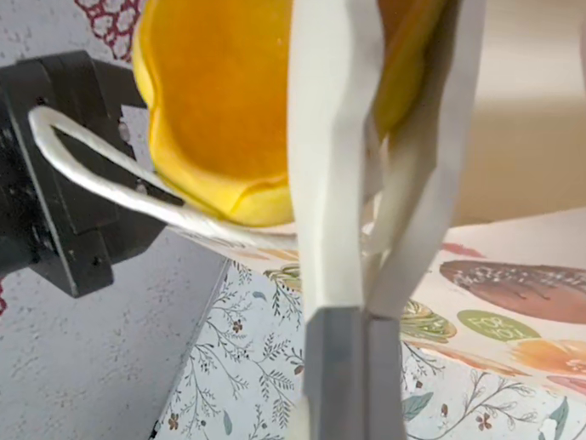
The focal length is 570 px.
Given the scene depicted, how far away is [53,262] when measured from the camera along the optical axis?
195 millimetres

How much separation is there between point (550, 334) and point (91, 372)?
1.767 ft

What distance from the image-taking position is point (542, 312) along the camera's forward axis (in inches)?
8.32

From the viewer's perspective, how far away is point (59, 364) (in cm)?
61.7

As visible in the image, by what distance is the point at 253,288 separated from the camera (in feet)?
1.980

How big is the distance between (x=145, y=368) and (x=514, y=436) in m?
0.454

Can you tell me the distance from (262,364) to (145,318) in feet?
0.606

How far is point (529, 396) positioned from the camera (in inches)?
14.74

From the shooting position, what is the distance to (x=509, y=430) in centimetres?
37.6

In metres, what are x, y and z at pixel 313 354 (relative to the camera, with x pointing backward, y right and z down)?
(-0.073, 0.003, 0.017)

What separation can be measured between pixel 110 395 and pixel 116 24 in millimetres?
369

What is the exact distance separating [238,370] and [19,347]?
21.9 centimetres

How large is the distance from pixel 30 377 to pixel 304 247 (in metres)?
0.604

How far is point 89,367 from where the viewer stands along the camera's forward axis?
640mm

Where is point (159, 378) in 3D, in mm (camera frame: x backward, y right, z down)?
(-697, -161, 184)

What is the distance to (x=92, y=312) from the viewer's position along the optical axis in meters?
0.632

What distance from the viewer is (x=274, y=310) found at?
571 mm

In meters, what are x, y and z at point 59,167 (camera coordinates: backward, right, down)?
(-0.167, -0.063, -0.012)
